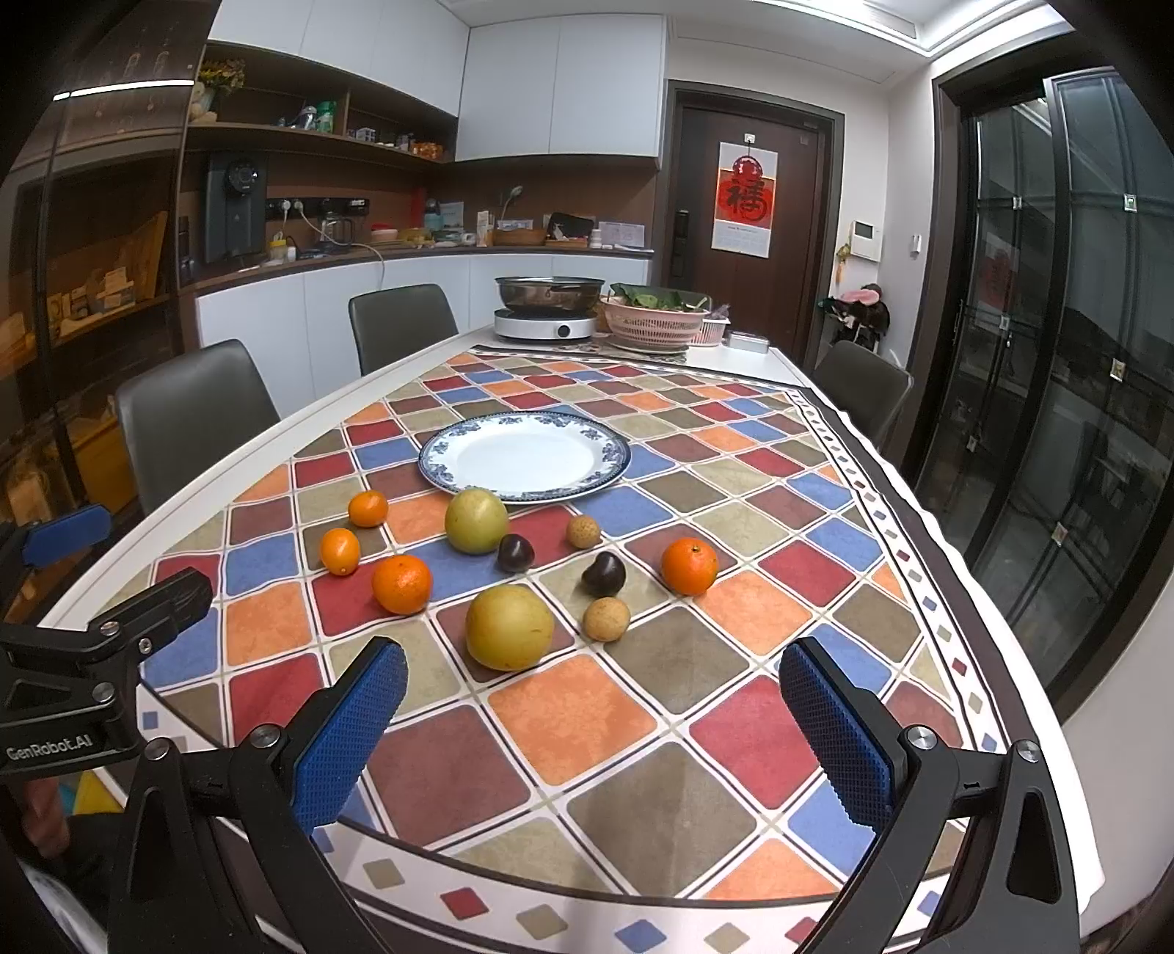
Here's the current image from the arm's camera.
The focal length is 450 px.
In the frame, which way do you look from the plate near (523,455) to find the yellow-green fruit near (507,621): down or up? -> Down
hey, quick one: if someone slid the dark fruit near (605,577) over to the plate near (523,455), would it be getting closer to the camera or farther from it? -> Farther
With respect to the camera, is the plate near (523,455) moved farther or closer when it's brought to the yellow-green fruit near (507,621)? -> Closer
